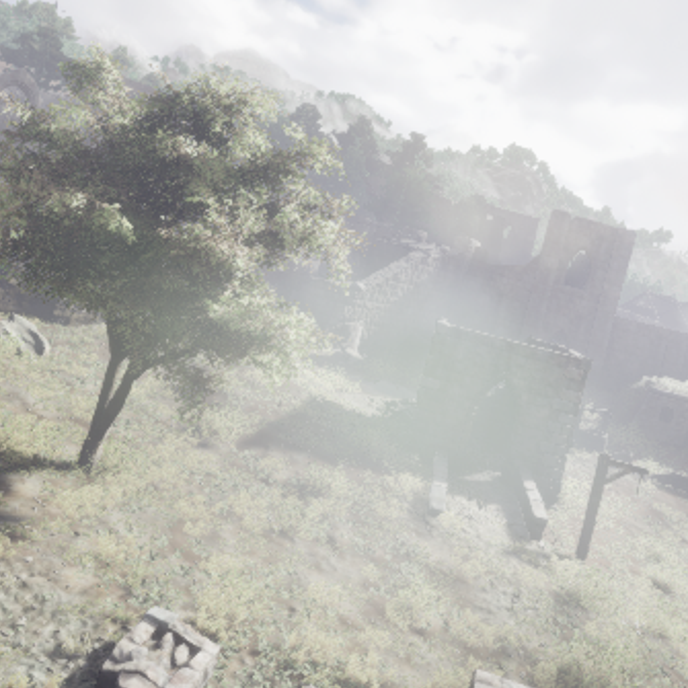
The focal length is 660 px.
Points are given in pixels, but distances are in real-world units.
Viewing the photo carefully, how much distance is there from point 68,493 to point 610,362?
3666cm

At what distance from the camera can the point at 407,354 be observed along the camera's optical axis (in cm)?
4128

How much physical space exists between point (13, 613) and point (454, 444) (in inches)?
619

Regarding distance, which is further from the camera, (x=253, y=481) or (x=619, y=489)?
(x=619, y=489)

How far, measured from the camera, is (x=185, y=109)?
48.5 ft

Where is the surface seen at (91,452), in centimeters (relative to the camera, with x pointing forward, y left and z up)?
(1747, 578, -246)

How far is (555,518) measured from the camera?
23.8 meters

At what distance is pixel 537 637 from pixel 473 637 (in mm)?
1687

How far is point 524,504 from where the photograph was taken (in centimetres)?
2195

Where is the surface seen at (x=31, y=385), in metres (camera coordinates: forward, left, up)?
(21.29, 8.74, -1.02)

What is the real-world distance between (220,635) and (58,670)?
2.59m

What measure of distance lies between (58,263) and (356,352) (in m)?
23.7

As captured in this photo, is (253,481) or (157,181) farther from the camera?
(253,481)

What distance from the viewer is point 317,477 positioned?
63.7ft

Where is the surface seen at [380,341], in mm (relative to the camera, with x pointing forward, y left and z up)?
(40765, -2522, 215)

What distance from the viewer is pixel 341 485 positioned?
63.9 ft

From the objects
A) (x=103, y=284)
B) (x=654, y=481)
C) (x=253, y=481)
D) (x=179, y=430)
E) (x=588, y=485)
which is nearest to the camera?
(x=103, y=284)

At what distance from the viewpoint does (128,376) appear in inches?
659

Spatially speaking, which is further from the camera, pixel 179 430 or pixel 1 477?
pixel 179 430

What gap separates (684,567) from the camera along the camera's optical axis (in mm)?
22281

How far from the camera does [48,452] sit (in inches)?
697

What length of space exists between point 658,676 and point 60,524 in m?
13.0

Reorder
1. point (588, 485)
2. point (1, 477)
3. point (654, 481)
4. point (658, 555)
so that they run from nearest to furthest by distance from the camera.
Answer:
point (1, 477) < point (658, 555) < point (588, 485) < point (654, 481)
